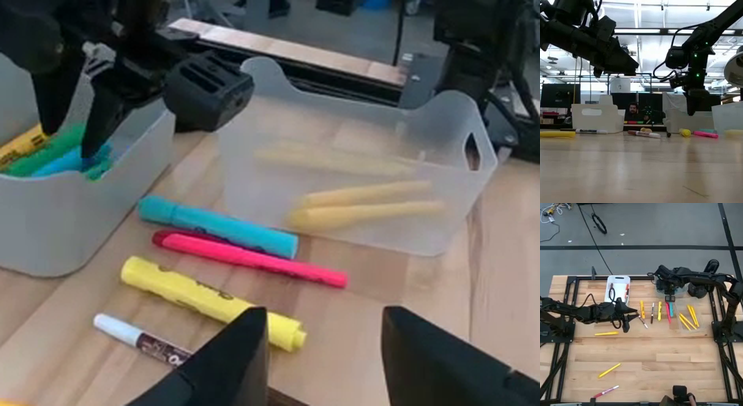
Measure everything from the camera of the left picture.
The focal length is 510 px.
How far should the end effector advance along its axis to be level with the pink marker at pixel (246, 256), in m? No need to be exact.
Looks like 0.23 m.
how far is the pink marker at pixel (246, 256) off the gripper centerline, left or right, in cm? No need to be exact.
Around 3 cm left.
